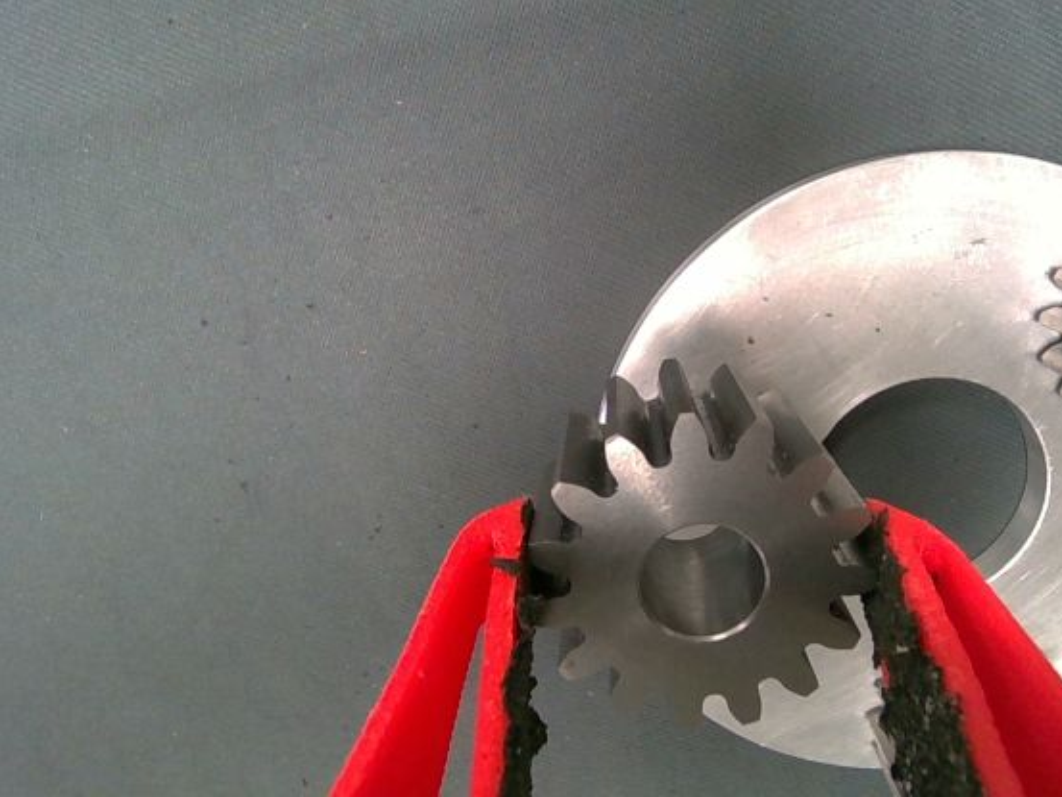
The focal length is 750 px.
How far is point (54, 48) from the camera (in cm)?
13.9
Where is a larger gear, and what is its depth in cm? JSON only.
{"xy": [703, 557], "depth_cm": 10.0}
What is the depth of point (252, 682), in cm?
17.3
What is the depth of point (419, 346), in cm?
15.4
